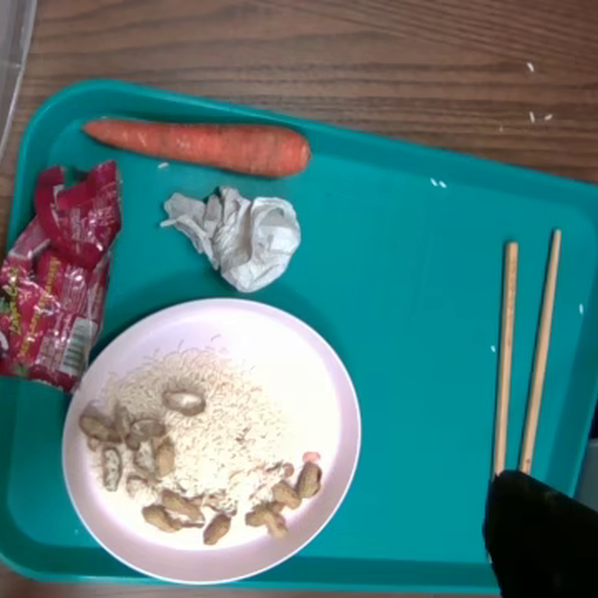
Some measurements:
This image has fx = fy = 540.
**Would pulling the carrot at 259,150 toward the red wrapper at 42,321 mean dragging it to the right in the image?
Options: yes | no**
no

**Explaining to a person looking back at the camera: is the carrot at 259,150 on their left or right relative to the red wrapper at 42,321?
Options: left | right**
left

